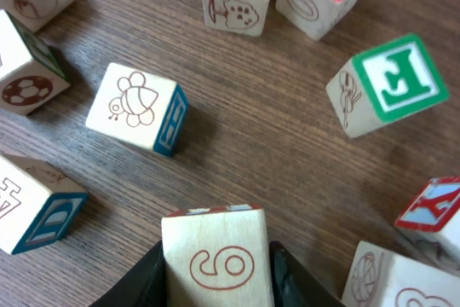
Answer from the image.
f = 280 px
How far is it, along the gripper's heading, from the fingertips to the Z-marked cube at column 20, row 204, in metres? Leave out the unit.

0.02

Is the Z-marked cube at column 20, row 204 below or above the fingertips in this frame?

above

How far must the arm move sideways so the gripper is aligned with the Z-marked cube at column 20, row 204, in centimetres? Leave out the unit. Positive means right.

-8

